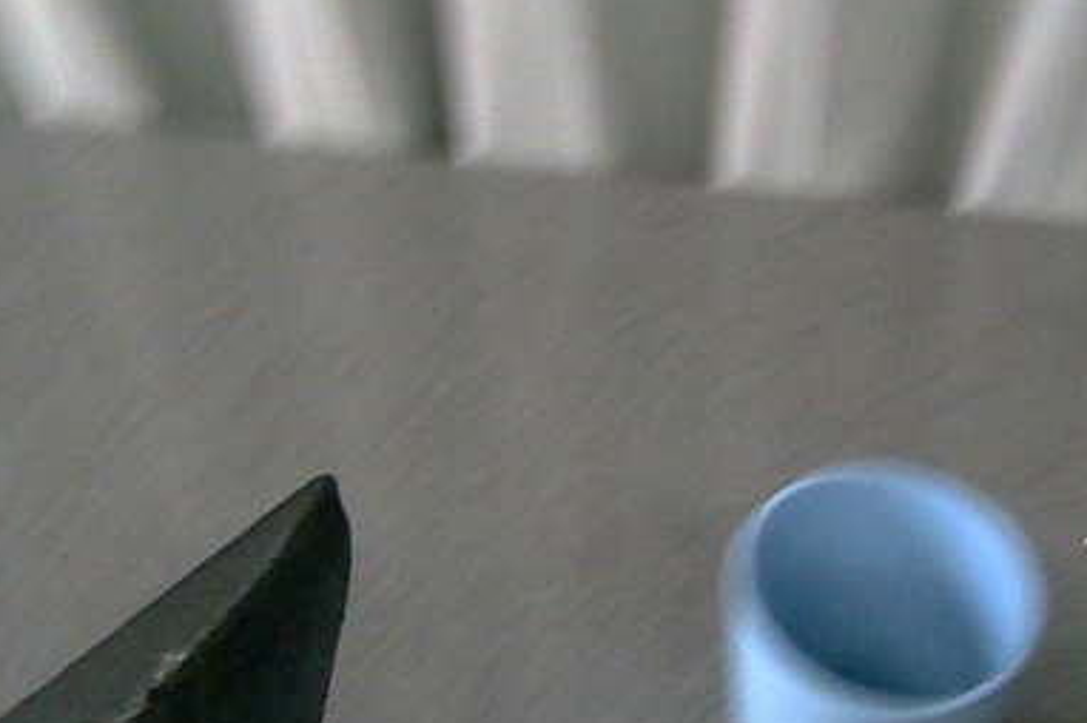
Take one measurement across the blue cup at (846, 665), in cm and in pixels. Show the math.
Actual size ≈ 7.7 cm
Opposite edges: (729, 674), (1033, 651)
Apparent size = √((1033 - 729)² + (674 - 651)²) = 305 px
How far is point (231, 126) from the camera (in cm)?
63.8
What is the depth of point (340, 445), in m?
0.442
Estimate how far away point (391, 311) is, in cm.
50.6
